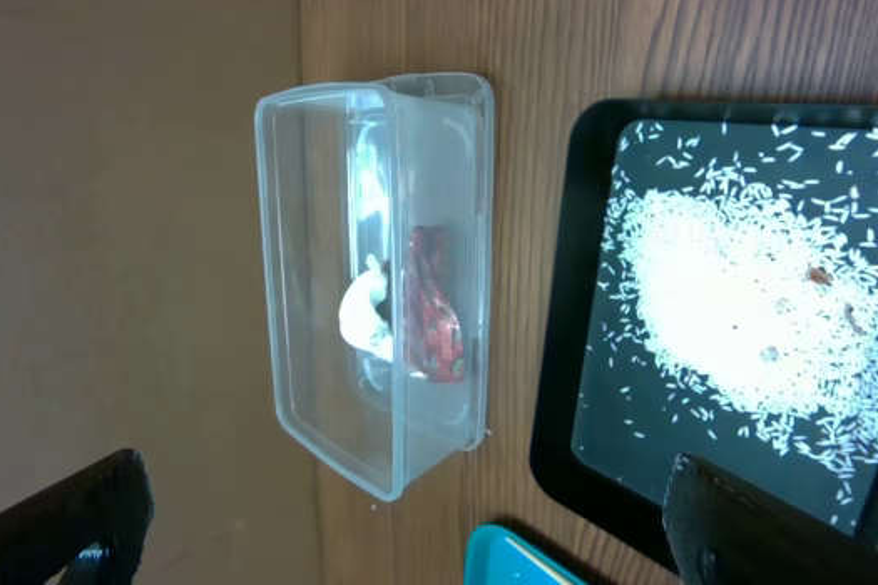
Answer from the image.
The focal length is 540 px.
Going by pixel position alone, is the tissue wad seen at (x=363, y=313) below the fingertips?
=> No.
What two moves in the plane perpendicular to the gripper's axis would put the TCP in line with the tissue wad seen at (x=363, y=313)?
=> 4.3 centimeters to the left; 17.6 centimeters down.
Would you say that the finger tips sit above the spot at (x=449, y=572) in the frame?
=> Yes.
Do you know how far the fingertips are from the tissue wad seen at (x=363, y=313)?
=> 43.5 centimeters.
